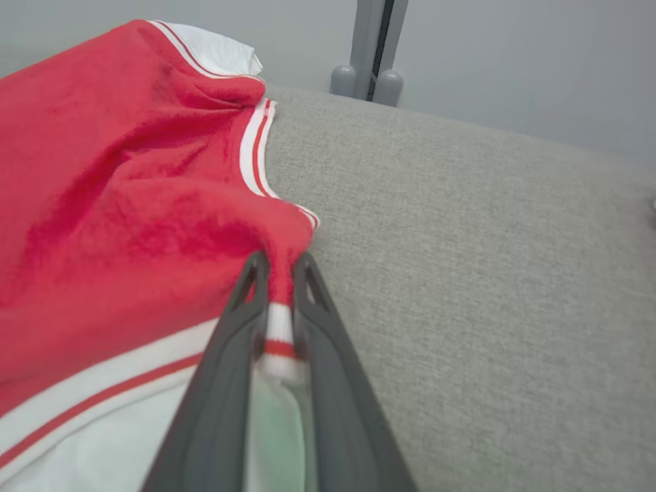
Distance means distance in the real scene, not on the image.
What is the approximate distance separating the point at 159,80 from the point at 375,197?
0.146m

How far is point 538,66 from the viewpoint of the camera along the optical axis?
1.497ft

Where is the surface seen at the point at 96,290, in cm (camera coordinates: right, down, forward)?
(-9.5, 1.8, 12.5)

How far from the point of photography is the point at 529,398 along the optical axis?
0.141 m

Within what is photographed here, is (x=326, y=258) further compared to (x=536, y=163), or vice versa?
(x=536, y=163)

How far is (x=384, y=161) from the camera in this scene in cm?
21.9

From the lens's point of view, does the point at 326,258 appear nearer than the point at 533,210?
Yes

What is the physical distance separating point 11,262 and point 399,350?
0.174 m

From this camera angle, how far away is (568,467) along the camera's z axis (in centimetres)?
12.8

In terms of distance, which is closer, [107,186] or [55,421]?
[55,421]

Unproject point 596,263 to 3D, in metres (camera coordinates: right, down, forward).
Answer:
(0.137, 0.009, 0.186)

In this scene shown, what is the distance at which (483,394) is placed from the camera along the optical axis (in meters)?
0.139

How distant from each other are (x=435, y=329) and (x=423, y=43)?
456mm

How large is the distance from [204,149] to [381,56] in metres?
0.407

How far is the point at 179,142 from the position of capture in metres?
0.190

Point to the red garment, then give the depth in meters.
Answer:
[54,170], 0.150 meters

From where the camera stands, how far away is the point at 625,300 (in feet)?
0.572

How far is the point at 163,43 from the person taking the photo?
208 mm

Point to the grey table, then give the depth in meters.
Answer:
(497, 239), 0.187 meters
